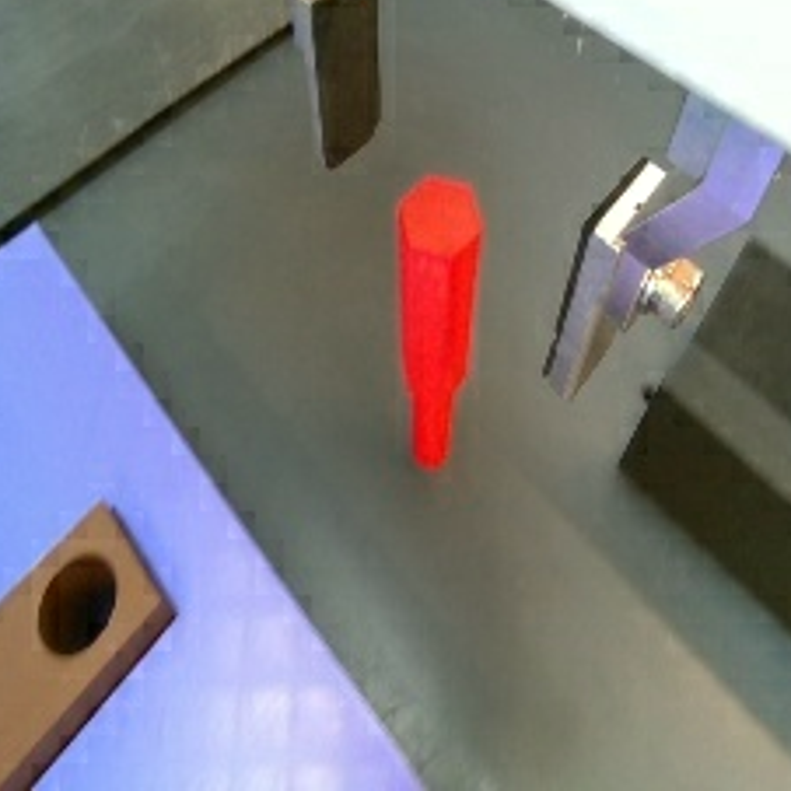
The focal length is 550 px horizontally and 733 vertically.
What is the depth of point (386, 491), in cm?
21.6
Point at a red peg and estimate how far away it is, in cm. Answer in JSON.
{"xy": [439, 222], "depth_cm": 14.1}
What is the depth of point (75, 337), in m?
0.182
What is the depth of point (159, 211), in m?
0.280
